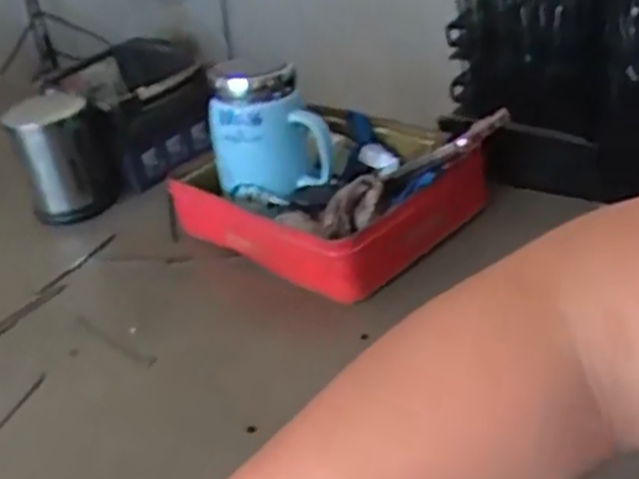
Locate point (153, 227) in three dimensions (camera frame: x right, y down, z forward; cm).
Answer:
(-15.9, -1.1, 74.9)

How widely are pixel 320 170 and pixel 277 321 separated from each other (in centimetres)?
15.9

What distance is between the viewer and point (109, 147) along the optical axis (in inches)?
30.01

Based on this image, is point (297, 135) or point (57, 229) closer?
point (297, 135)

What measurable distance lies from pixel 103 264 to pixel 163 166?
0.137 metres

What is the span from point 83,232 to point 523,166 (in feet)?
1.427

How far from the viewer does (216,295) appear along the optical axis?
619 millimetres

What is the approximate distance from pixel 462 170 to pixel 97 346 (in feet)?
1.062

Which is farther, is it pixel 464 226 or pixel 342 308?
pixel 464 226

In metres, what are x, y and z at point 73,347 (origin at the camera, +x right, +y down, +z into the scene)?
(-0.187, 0.082, 0.594)

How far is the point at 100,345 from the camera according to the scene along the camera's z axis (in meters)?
0.598

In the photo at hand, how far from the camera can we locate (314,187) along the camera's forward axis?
689mm

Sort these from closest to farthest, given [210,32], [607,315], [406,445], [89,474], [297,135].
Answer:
[607,315] < [406,445] < [89,474] < [297,135] < [210,32]

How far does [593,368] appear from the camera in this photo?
0.264 meters

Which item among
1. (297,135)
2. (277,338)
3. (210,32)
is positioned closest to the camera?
(277,338)

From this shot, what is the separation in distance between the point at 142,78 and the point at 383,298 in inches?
16.12

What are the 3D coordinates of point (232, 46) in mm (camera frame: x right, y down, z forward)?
(-216, -484, 1938)

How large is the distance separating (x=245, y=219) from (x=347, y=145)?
17.5 cm

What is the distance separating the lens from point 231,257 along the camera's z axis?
68.4 cm

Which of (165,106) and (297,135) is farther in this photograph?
(165,106)

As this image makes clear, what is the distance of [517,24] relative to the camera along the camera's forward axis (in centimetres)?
116.5

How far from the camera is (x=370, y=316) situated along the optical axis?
1.953 ft

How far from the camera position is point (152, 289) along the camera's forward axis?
0.651m
